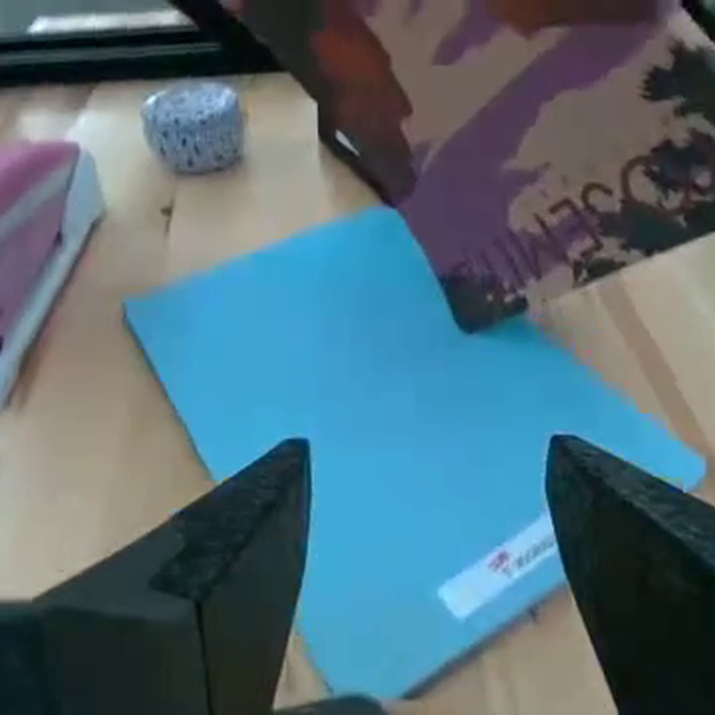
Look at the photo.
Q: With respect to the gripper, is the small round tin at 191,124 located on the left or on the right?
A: left
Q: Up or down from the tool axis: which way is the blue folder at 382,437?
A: down
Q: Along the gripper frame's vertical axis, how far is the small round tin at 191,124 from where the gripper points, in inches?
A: up: 2.1 inches
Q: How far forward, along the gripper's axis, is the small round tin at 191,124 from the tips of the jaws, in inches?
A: roughly 12.1 inches
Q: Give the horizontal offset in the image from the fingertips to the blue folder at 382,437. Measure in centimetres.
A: left: 1.0 centimetres
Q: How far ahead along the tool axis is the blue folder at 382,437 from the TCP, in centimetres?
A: roughly 13.0 centimetres
